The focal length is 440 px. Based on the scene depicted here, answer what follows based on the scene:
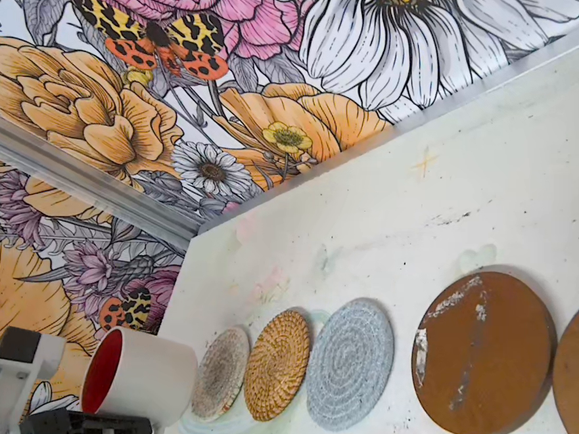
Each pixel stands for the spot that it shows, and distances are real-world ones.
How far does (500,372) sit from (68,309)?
69.8 centimetres

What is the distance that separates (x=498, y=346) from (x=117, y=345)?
14.63 inches

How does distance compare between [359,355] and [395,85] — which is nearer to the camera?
[359,355]

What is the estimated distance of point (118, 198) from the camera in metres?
0.847

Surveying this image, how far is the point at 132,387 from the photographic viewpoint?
0.442 meters

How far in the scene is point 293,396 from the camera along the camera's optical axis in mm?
422

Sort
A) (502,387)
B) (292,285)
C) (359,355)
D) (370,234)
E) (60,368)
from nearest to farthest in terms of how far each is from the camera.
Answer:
(502,387) → (359,355) → (370,234) → (292,285) → (60,368)

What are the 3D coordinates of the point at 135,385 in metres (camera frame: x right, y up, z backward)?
(-0.137, -0.148, -0.442)

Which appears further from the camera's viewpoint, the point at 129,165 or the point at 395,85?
the point at 129,165

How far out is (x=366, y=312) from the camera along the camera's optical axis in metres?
0.392

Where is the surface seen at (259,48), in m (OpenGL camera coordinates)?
(-0.025, 0.165, -0.510)

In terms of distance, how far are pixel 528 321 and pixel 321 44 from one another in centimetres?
34.0

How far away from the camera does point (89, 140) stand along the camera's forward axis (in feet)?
2.500

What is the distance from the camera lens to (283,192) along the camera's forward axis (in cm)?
66.2

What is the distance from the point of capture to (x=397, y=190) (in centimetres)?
44.6

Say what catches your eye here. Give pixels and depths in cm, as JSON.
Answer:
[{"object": "beaded coaster", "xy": [221, 382], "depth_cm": 53.5}, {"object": "red-lined mug", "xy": [138, 372], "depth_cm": 44.5}]

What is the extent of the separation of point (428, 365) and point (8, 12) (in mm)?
572

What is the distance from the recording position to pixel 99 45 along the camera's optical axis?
58.3 centimetres
